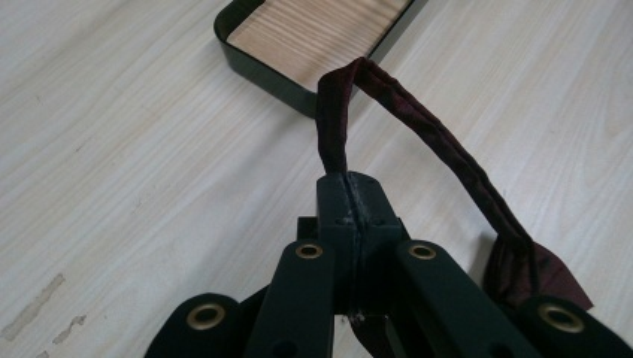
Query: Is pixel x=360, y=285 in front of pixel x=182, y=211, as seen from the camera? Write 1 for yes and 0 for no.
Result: 1
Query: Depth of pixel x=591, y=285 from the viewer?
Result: 0.186 m.
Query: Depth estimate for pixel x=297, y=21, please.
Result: 0.234 m.
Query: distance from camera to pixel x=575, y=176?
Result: 0.209 m.
